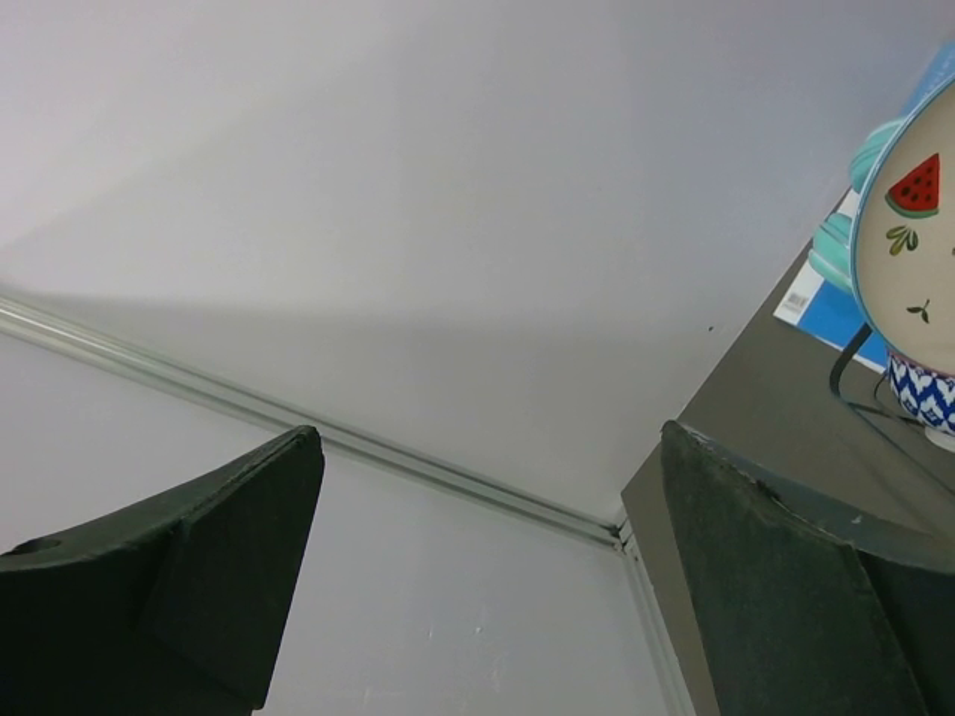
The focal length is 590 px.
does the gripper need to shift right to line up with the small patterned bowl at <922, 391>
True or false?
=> True.
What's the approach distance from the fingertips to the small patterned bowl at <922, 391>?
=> 0.126 m.
